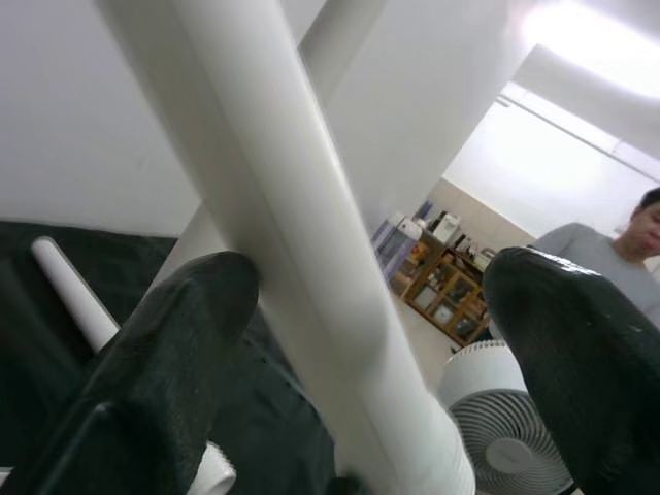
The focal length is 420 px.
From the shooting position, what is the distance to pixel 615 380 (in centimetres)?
6.1

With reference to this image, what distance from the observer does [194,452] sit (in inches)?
2.67

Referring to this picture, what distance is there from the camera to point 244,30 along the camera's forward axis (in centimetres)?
7.8

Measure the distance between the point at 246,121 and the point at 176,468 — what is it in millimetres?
60

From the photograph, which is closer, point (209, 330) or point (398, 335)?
point (209, 330)

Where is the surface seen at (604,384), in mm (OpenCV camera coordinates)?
(41, 21, 63)

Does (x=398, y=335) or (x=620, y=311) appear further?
(x=398, y=335)

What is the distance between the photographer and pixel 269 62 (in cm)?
8.1

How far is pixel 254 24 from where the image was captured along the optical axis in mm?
79

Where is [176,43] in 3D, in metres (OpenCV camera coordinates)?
(-0.029, -0.037, 0.076)

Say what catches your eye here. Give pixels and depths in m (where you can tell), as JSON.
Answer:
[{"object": "white fan", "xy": [506, 432]}, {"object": "held leg", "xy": [309, 259], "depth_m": 0.093}, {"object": "person", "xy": [619, 249]}]

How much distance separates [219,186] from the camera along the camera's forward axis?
0.090 metres

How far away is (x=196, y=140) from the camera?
0.279 feet

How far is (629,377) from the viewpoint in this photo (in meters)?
0.059

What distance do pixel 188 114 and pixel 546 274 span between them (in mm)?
75

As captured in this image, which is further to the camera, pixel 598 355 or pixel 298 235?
pixel 298 235

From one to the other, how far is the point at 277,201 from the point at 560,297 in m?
0.056
